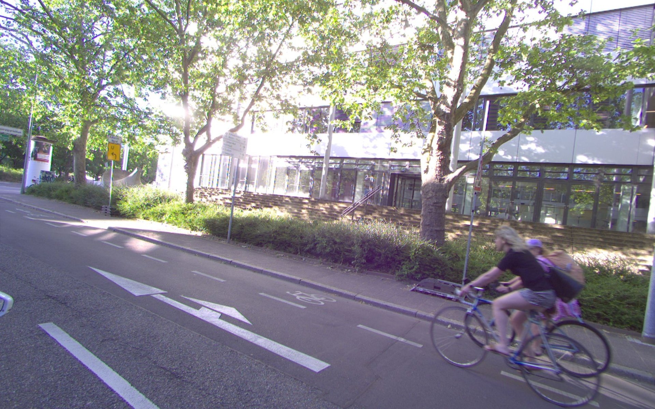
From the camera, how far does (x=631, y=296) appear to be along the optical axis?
254 inches

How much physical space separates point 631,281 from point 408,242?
4.76 meters

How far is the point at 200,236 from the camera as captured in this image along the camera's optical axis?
1233 cm

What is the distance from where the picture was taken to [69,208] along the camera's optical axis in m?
17.0

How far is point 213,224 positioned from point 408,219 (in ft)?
29.6

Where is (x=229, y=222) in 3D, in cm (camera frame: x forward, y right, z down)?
(1210, -357, 31)

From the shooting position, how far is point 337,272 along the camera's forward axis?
8605mm

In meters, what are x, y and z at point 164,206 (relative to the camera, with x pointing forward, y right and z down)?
(14.38, -7.01, -0.30)

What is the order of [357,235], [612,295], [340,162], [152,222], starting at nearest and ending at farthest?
[612,295]
[357,235]
[152,222]
[340,162]

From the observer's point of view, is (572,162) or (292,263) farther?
(572,162)

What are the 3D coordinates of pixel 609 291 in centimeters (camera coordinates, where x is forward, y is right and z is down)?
(661, 550, 148)

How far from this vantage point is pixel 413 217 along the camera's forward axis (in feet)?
54.3

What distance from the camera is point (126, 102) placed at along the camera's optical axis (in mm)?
20656

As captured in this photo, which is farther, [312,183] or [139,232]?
[312,183]

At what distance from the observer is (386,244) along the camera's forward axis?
8.69 m

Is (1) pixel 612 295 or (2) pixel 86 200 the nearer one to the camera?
(1) pixel 612 295

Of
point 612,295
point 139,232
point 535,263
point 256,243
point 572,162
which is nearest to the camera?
point 535,263

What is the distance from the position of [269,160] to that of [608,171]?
2716 cm

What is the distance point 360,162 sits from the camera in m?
24.6

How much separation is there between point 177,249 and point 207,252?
1.08 meters

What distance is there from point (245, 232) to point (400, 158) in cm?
1378

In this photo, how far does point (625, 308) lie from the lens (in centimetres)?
631

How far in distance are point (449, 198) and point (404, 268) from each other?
2258mm
